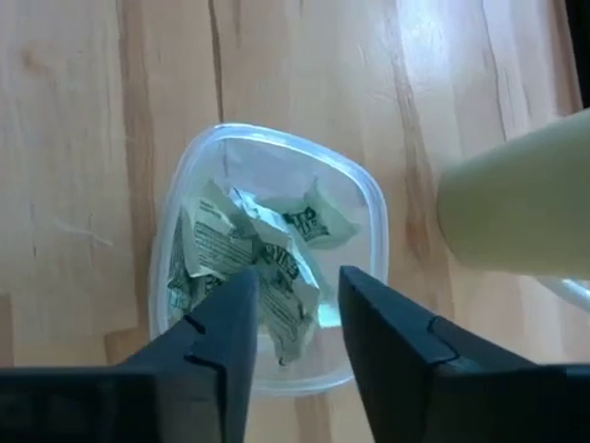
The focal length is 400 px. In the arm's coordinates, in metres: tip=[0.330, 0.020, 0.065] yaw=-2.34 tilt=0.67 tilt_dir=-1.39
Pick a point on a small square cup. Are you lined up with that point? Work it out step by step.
Small square cup: at (268, 259)
Spot straight below the gripper: (218, 288)
Error right in the image: about 0.004 m
Error up in the image: about 0.011 m
Image right, in the arm's axes = (cos(yaw), sin(yaw)) = (cos(-2.34), sin(-2.34)) = (-0.696, -0.718)
Image up, in the arm's axes = (-sin(yaw), cos(yaw)) = (0.718, -0.696)
Move = error right * image right + error up * image up = 0.004 * (-0.696, -0.718) + 0.011 * (0.718, -0.696) = (0.005, -0.011) m
New position = tip + move = (0.330, 0.020) + (0.005, -0.011) = (0.335, 0.009) m
Length of the move = sqrt(0.005^2 + (-0.011)^2) = 0.012 m
Lined up (within 0.02 m)? 0.012 < 0.02, so yes
